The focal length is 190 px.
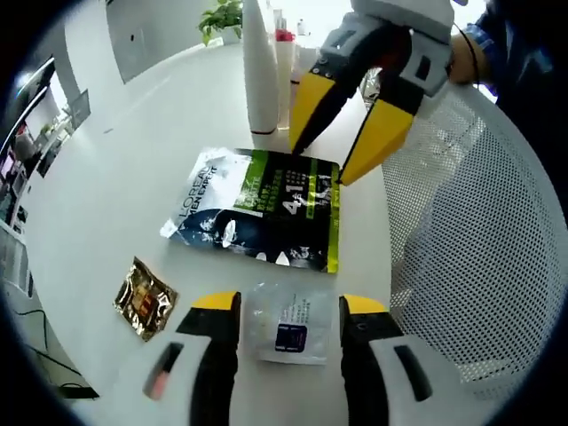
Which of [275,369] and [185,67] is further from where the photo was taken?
[185,67]

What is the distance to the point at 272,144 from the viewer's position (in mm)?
192

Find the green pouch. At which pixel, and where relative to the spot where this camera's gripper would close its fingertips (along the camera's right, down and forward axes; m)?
(266, 207), offset (-0.016, -0.056, 0.042)

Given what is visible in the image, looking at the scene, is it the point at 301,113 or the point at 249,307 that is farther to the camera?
the point at 249,307

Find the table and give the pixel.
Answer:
(114, 168)

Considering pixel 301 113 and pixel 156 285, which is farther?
pixel 156 285

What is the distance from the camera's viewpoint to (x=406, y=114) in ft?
0.220

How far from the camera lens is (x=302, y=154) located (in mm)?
207

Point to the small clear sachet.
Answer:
(289, 320)

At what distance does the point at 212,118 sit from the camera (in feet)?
0.809

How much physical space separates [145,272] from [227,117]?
0.235m

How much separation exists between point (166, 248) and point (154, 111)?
33.5cm

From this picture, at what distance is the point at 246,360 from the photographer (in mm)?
106

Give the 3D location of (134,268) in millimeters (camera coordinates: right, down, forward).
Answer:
(-150, 54, 132)

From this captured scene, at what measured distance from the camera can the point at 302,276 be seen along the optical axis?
142 millimetres

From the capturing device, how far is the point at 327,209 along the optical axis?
0.170 meters

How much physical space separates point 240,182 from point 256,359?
0.160 m

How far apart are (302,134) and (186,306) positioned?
0.500ft

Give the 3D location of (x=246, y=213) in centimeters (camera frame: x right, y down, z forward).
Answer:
(-3.6, 0.0, 16.2)

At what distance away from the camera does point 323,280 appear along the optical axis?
141 mm
